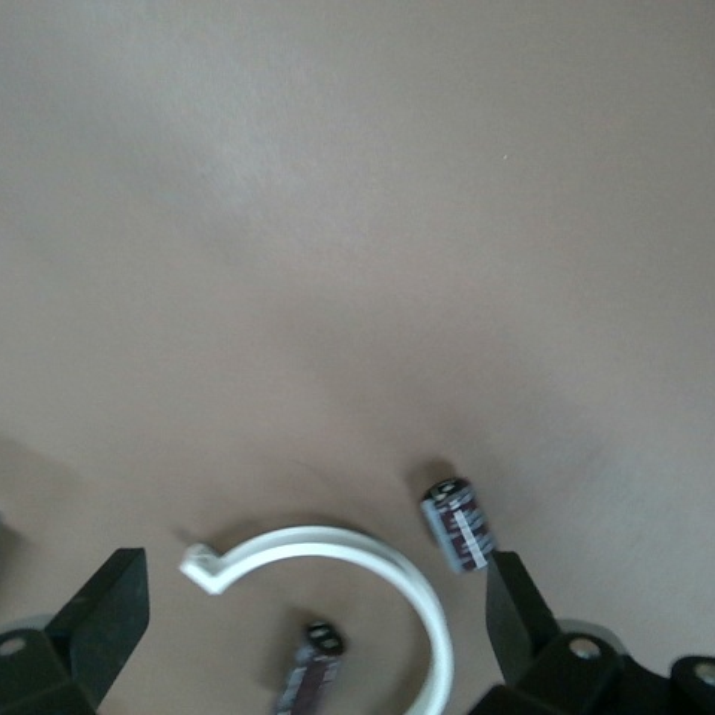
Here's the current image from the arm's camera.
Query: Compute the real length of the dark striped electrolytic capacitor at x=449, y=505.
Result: 5.3 centimetres
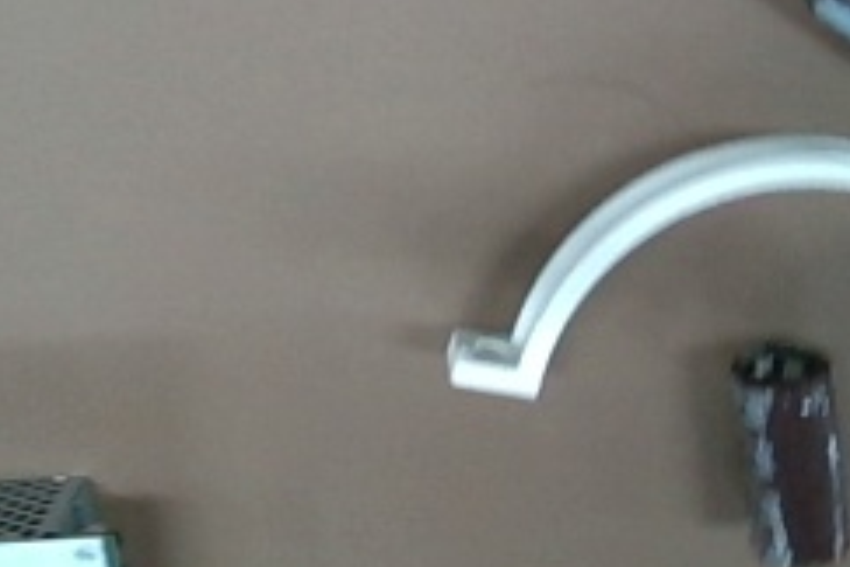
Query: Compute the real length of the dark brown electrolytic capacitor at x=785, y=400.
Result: 6.6 centimetres
